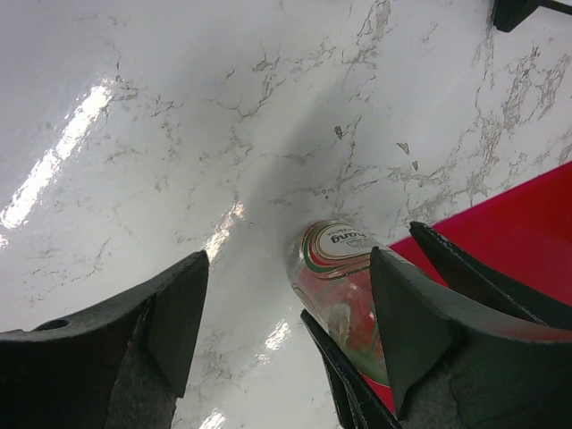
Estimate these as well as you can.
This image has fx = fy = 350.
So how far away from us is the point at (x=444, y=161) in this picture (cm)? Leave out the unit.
30.3
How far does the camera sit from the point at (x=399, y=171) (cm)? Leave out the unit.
28.9
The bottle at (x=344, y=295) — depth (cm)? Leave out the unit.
18.3
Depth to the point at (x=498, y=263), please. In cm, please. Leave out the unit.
36.8
